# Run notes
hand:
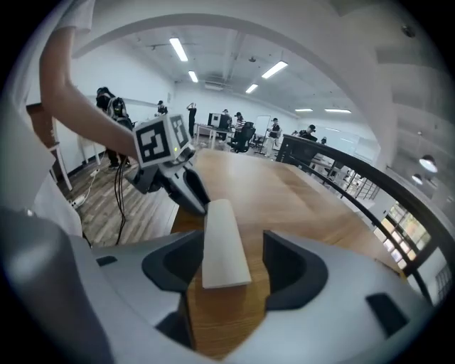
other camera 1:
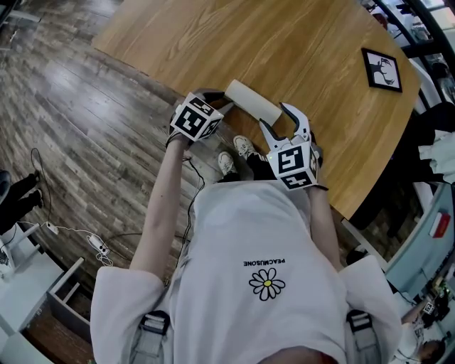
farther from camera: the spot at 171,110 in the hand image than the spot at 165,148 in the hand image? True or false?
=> true
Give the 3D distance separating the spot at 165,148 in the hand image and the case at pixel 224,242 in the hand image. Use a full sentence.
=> The segment joining the spot at 165,148 in the hand image and the case at pixel 224,242 in the hand image has a length of 165 millimeters.
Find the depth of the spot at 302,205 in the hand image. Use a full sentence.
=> The distance between the lens and the spot at 302,205 in the hand image is 346 millimeters.
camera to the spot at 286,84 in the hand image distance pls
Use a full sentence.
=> From the lens, the spot at 286,84 in the hand image is about 3583 millimeters away.
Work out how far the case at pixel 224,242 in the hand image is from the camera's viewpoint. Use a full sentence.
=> Along the camera's viewing axis, the case at pixel 224,242 in the hand image is 151 millimeters out.
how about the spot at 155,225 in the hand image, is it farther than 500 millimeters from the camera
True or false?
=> true
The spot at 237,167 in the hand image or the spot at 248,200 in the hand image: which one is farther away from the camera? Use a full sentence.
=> Of the spot at 237,167 in the hand image and the spot at 248,200 in the hand image, the more distant from the viewpoint is the spot at 237,167 in the hand image.
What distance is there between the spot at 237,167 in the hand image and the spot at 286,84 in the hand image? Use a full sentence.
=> Going straight from the spot at 237,167 in the hand image to the spot at 286,84 in the hand image covers 5750 millimeters.
